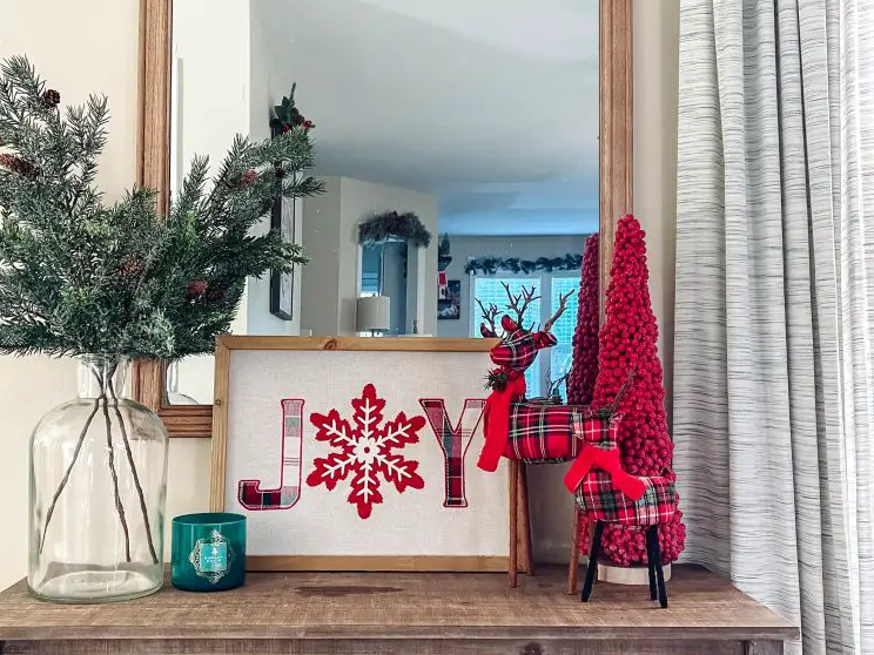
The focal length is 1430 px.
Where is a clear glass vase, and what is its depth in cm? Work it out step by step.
Location: (96, 493)
Endpoints: (92, 599), (105, 358)
Size in pixels = sqrt((105 - 92)^2 + (599 - 358)^2) = 241 px
True size: about 29.6 cm
Distance from the camera = focal length * true size / size in pixels = 1430 * 29.6 / 241 = 175.6 cm
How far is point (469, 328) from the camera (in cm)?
192.7
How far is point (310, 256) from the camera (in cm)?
193.6
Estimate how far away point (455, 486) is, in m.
1.88
